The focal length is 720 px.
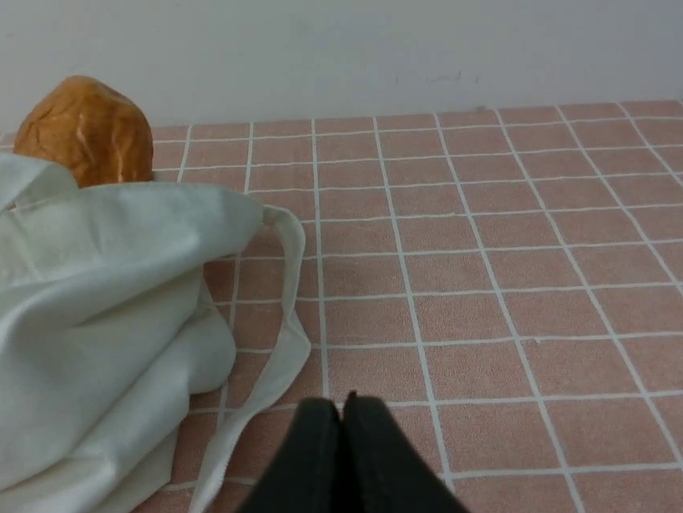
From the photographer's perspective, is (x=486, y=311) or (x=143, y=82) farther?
(x=143, y=82)

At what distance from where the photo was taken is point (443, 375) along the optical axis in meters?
0.352

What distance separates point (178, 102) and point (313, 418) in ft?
1.594

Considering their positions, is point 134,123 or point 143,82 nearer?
point 134,123

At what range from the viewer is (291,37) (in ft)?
1.722

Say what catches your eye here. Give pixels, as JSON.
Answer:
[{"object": "bag", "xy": [30, 345]}]

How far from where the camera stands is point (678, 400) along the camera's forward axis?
1.107 feet

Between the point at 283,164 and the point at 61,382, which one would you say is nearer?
the point at 61,382

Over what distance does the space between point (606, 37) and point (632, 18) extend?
0.82 inches

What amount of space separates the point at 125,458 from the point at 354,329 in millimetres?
149

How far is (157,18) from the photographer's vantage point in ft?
1.671

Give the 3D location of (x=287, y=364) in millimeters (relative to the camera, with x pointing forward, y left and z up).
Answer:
(356, 26, -53)

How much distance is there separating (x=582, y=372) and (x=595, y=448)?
0.046 metres

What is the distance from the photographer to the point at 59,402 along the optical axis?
0.802 feet

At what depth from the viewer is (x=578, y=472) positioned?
30.7 centimetres

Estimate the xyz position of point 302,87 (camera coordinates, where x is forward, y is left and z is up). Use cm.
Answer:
(55.2, 3.0, 12.8)

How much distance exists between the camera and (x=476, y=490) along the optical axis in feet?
0.984

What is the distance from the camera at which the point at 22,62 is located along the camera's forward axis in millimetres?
522
